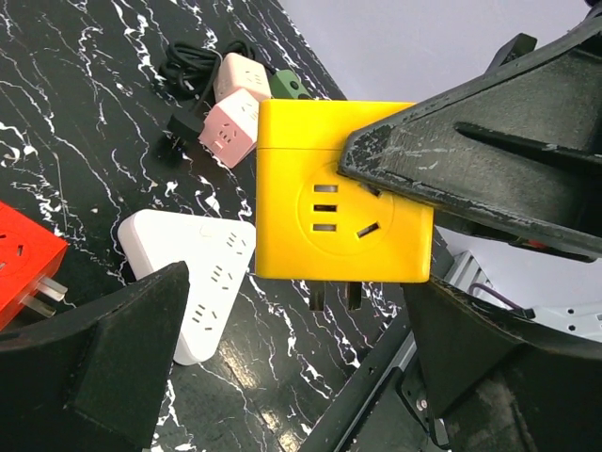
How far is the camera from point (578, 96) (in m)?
0.10

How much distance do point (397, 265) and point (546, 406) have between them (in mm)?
56

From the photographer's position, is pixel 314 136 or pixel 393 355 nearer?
pixel 314 136

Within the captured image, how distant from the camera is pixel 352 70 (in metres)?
0.75

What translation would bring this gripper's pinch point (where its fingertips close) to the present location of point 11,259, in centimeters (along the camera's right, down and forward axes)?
(-17.7, -0.1, 7.4)

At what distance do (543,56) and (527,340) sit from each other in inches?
3.06

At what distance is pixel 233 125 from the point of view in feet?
1.34

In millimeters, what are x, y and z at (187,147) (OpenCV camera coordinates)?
(-133, -95, 425)

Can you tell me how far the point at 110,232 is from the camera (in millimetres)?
328

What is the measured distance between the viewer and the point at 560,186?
4.18 inches

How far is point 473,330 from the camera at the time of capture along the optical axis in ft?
0.30

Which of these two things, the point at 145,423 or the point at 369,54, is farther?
the point at 369,54

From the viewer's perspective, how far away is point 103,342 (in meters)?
0.08

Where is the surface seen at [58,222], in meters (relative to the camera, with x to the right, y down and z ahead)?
(-0.204, -0.006, 0.304)

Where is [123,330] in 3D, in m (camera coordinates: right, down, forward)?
(-0.045, 0.025, 0.092)

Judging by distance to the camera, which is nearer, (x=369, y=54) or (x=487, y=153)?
(x=487, y=153)

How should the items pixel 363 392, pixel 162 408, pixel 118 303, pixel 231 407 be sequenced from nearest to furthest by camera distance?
pixel 118 303 < pixel 162 408 < pixel 231 407 < pixel 363 392

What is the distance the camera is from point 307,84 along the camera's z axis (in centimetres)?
66.0

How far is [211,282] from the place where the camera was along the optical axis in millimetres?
327

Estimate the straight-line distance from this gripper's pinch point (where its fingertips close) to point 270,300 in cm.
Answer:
26.1

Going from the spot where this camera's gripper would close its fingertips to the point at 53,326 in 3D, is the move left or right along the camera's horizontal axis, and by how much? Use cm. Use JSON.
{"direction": "left", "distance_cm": 5.6}

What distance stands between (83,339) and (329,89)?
0.70 metres

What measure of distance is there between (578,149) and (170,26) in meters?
0.54

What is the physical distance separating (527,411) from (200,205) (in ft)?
1.21

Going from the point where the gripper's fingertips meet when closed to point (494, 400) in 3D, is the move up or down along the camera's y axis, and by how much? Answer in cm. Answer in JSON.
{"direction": "down", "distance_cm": 2.0}

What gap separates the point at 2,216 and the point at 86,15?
0.31 meters

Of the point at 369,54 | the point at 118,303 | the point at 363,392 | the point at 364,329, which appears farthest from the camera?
the point at 369,54
